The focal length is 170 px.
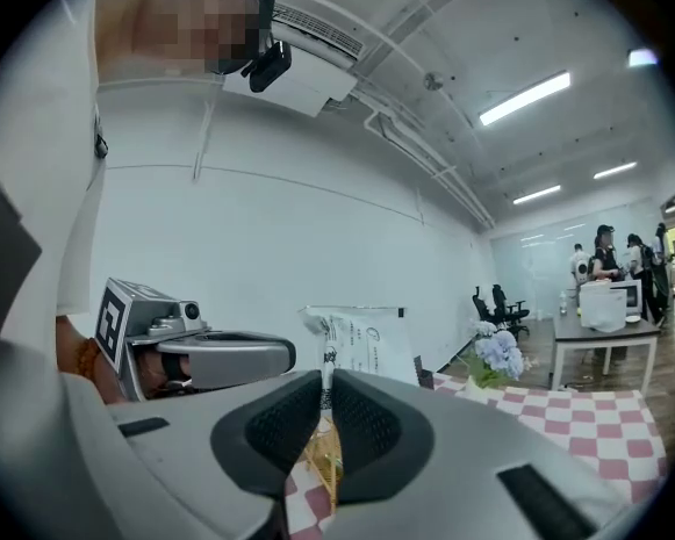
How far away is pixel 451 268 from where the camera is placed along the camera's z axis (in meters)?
2.50

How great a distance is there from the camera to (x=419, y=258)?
2.02 metres

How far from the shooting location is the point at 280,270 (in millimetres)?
1104

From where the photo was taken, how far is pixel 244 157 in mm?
1099

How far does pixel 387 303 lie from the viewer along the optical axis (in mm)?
1565

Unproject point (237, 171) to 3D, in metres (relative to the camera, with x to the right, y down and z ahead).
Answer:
(-0.705, -0.720, 1.055)

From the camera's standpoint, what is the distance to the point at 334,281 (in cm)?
130.6

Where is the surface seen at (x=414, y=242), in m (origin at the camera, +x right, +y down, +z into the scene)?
(0.927, -0.342, 2.018)

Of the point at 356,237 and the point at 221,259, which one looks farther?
the point at 356,237

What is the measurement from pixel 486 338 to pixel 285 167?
1.57 meters

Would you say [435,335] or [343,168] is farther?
[435,335]

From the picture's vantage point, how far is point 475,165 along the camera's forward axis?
2.87 m

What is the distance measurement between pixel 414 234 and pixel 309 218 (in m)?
1.39

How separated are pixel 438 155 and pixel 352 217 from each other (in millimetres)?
1435

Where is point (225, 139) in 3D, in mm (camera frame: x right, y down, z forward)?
(-845, -1026, 1032)

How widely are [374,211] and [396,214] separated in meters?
0.37

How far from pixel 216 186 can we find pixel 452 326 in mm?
3126

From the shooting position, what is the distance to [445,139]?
238.0 centimetres

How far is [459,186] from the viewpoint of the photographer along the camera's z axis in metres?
2.37

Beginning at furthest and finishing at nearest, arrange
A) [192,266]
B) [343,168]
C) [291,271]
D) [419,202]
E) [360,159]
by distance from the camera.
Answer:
1. [419,202]
2. [360,159]
3. [343,168]
4. [291,271]
5. [192,266]

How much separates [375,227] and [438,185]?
2.37 meters

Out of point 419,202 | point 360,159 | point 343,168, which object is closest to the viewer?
point 343,168

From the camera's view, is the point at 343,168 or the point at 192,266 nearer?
the point at 192,266
